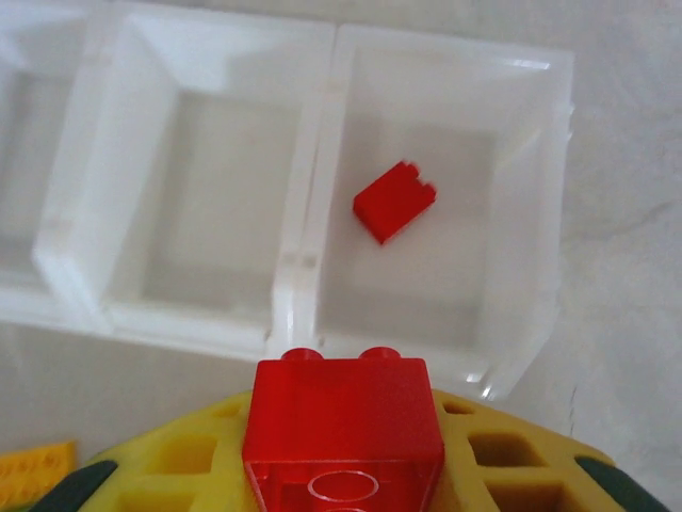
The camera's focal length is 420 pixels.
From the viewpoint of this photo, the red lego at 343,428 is 65 mm away.
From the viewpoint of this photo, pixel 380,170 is 279 mm away.
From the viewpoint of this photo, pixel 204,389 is 270 mm away.
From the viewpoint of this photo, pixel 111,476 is 59 mm away.
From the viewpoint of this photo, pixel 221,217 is 281 mm away.
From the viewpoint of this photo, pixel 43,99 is 299 mm away.
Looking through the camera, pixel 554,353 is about 265 mm away.
